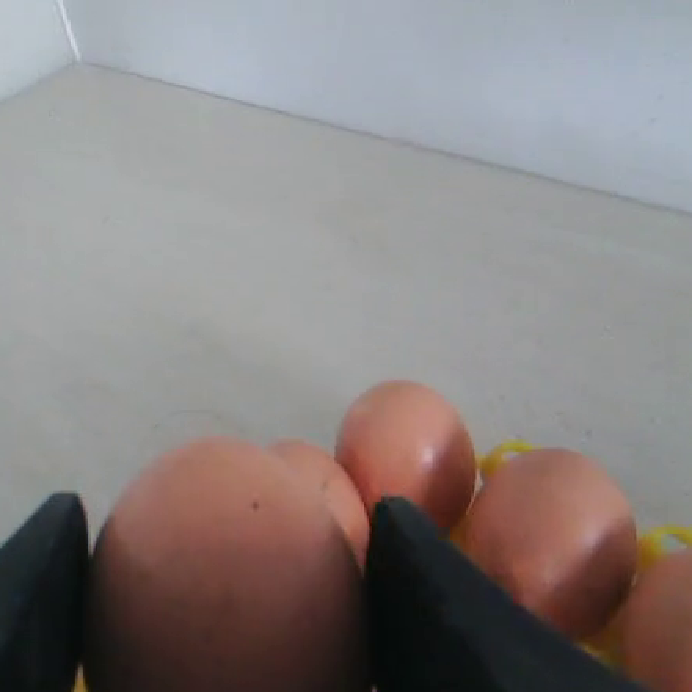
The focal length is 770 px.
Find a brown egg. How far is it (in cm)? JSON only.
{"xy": [225, 642], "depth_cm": 9.1}
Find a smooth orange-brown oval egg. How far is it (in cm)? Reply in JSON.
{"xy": [316, 463], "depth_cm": 21.7}
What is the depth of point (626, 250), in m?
0.364
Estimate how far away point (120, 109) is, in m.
0.618
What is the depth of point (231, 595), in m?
0.092
